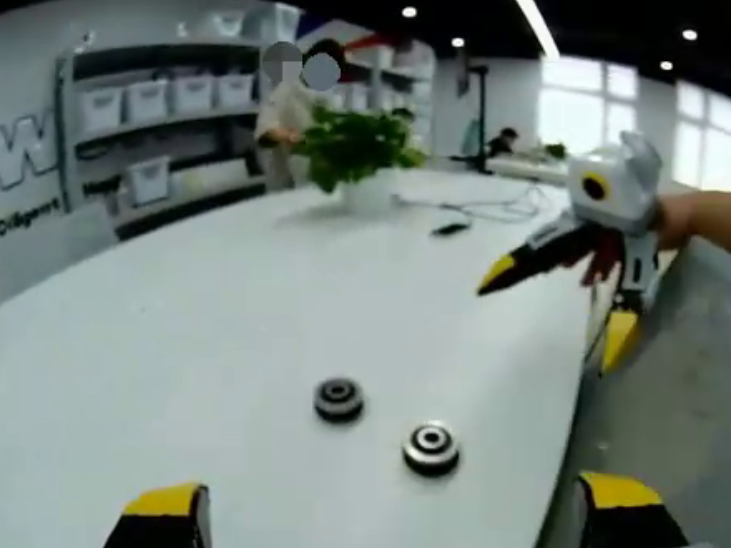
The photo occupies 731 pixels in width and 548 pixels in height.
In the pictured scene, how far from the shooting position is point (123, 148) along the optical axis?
201.2 cm

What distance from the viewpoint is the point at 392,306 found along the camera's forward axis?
0.467 m

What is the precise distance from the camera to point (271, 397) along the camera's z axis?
1.015 ft

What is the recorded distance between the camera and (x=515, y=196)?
127.1cm

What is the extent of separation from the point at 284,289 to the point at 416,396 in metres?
0.295

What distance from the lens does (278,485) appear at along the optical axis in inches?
8.58

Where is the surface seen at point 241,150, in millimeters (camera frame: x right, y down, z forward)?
(-1023, -1048, 2696)

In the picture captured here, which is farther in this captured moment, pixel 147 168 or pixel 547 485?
pixel 147 168

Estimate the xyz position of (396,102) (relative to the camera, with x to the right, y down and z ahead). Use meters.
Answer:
(0.319, -1.973, 3.690)

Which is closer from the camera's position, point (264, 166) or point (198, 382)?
point (198, 382)

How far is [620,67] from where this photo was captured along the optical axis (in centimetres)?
308.3

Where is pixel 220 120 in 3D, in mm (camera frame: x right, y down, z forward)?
(-1157, -1256, 2476)

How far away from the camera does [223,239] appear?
0.823 metres

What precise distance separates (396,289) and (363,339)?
137 mm

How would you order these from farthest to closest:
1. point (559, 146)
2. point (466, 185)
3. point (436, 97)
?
point (436, 97) > point (559, 146) > point (466, 185)

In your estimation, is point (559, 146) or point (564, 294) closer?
point (564, 294)

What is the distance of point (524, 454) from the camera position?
0.760ft

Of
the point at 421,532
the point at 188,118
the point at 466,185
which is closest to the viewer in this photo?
the point at 421,532

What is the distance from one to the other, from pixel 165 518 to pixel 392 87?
4.233 metres

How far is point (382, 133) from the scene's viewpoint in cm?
86.8

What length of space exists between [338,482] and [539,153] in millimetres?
4160

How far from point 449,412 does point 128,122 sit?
229.8cm

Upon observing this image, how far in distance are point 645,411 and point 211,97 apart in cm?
260.2
